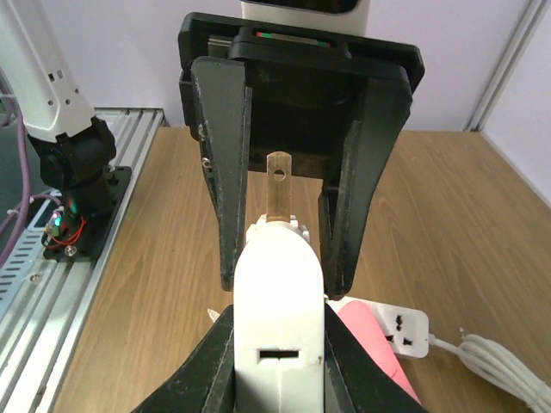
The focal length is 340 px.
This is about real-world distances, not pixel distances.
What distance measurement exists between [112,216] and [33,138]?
148 mm

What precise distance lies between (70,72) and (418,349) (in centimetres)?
48.5

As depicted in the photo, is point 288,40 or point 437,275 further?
point 437,275

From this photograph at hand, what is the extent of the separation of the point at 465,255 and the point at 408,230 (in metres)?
0.09

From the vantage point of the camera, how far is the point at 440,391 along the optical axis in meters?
0.35

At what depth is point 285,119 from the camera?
15.9cm

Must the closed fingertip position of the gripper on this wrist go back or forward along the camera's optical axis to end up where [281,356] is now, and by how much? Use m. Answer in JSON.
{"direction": "back", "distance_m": 0.036}

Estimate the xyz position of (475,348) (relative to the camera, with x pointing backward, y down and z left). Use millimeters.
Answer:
(-351, 148, -209)

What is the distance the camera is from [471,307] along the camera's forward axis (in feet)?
1.39

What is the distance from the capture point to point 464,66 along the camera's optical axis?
70.5 centimetres

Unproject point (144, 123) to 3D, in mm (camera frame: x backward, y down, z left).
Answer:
(-704, -177, 278)

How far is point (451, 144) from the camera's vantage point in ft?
2.31

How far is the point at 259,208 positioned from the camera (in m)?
0.54

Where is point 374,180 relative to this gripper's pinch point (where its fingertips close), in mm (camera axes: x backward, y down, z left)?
(-23, -43, -34)

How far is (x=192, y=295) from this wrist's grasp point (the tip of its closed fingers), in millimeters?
345

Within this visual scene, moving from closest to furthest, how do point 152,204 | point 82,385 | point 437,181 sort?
1. point 82,385
2. point 152,204
3. point 437,181

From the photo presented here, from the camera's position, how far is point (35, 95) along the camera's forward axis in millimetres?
353

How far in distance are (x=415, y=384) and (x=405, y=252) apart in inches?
7.22

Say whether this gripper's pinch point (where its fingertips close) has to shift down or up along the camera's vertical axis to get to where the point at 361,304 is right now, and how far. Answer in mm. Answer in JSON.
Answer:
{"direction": "down", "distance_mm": 64}

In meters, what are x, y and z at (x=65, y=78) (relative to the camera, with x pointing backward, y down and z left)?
(-0.371, -0.144, 0.235)

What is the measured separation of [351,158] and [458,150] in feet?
2.22

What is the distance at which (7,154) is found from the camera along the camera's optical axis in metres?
0.60

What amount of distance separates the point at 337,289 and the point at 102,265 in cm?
41.4

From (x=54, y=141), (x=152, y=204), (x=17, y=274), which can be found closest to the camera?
(x=54, y=141)

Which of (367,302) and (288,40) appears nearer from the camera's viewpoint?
(288,40)

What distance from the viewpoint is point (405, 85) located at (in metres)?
0.13

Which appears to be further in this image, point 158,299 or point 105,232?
point 105,232
